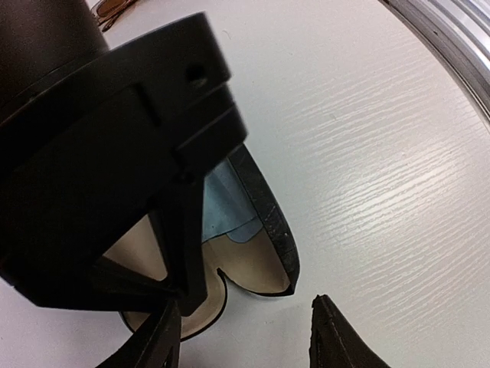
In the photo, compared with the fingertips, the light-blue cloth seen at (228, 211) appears higher.
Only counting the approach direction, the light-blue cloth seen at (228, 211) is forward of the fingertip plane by 6.3 cm.
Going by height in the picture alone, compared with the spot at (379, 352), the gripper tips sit higher.
